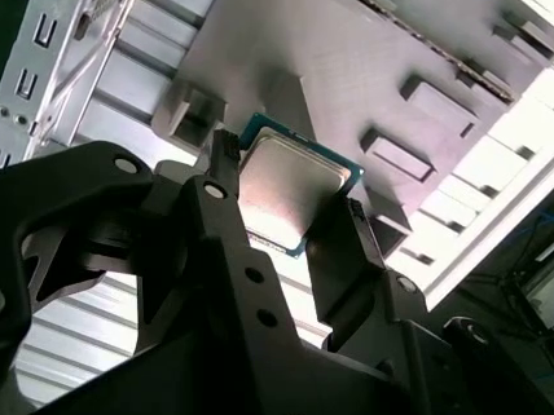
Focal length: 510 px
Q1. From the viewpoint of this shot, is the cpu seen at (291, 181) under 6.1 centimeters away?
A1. No

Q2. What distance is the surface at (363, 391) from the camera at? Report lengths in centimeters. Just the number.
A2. 8.4

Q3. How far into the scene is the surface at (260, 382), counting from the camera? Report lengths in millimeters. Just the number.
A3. 68

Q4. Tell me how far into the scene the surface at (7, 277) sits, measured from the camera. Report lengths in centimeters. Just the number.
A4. 6.8

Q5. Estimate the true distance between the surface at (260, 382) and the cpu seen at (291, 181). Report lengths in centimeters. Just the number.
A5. 8.8

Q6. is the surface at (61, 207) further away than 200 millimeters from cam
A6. No

